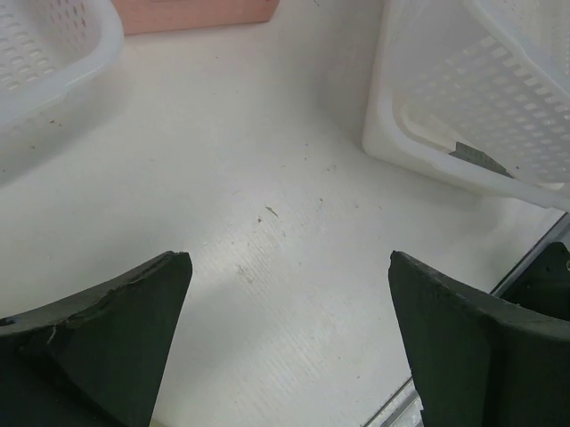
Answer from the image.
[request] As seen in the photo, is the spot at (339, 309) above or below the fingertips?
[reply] In the photo, the spot at (339, 309) is below the fingertips.
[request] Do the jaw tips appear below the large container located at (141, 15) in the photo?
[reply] Yes.
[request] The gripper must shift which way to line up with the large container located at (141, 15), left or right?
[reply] Pretty sure it's left.
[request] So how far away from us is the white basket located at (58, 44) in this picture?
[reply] Maybe 312 millimeters.
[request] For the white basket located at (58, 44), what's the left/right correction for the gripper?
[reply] 209 millimeters to the left to line up with the white basket located at (58, 44).
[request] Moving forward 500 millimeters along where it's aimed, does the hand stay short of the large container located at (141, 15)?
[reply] No
